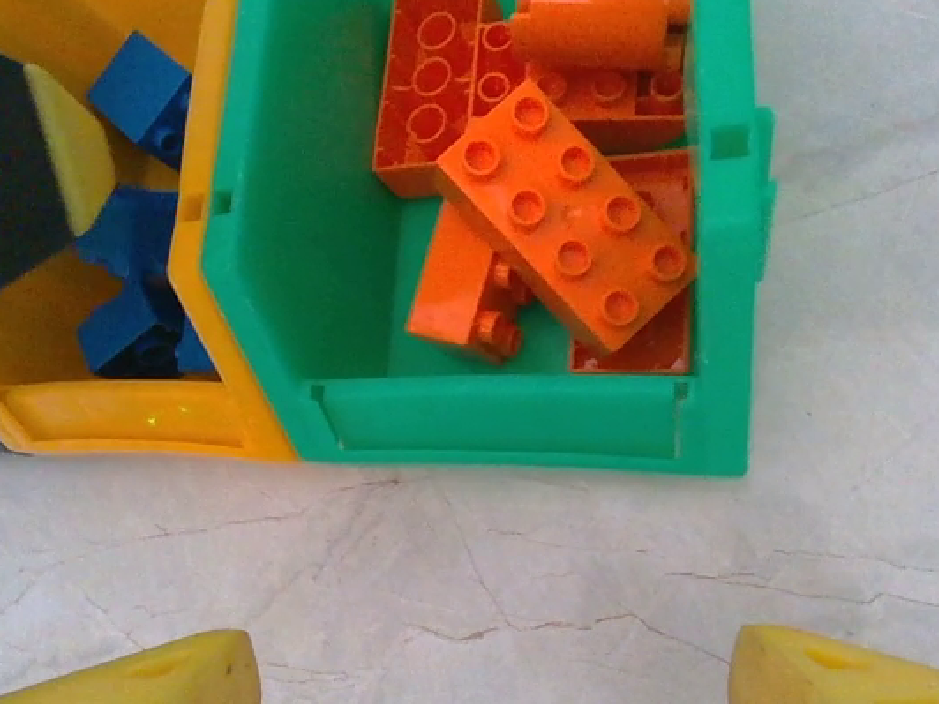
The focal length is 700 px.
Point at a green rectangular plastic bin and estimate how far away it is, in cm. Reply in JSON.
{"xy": [315, 254], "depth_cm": 18.6}
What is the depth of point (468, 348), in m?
0.188
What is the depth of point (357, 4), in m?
0.211
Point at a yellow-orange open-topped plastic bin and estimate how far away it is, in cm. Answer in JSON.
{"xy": [7, 357], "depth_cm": 22.8}
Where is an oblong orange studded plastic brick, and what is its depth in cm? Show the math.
Pixel: (533, 187)
Opposite edges: (472, 121), (653, 315)
Apparent size = √((653 − 472)² + (315 − 121)²) = 265 px
Physical size ≈ 6.4 cm
Distance from the camera = focal length × physical size ÷ apparent size = 700 × 6.4 ÷ 265 = 16.9 cm
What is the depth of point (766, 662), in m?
0.082
